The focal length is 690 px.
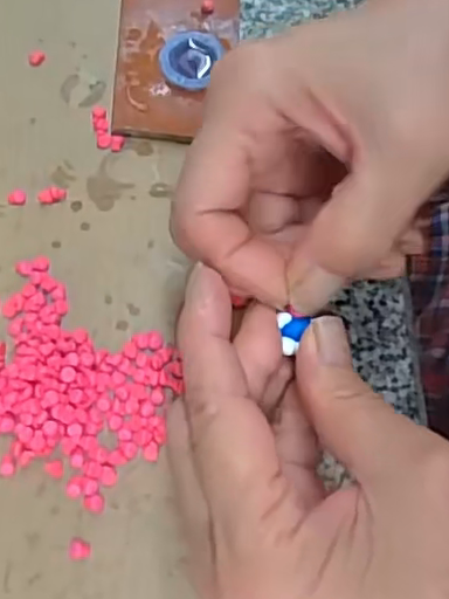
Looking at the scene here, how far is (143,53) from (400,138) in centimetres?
16.9

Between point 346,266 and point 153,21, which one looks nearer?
point 346,266

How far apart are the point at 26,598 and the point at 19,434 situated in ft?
0.190

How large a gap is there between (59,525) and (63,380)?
5.4 cm

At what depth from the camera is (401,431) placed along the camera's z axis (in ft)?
0.632

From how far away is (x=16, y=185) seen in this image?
0.983 ft

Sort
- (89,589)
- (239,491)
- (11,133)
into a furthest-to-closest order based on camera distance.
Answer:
(11,133) → (89,589) → (239,491)

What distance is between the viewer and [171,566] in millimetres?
262

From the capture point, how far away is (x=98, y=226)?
30.0 centimetres

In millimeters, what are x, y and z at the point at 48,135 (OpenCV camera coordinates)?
(-82, -76, 309)

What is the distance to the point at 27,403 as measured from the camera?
26.5 centimetres

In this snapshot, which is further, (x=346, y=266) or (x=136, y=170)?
(x=136, y=170)

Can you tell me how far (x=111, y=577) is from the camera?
259 millimetres

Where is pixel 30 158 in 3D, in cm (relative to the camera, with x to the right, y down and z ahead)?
(-8.8, -6.5, 30.5)

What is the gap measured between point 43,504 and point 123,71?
0.631 ft

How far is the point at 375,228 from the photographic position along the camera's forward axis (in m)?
0.201

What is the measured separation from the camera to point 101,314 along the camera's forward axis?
286 mm

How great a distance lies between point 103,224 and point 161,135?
0.049 metres

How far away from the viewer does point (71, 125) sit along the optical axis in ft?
1.022

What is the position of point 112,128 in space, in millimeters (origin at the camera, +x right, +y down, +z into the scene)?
(-51, -78, 308)

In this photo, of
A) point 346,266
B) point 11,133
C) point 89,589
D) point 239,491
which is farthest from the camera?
point 11,133

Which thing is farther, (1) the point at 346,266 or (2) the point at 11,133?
(2) the point at 11,133
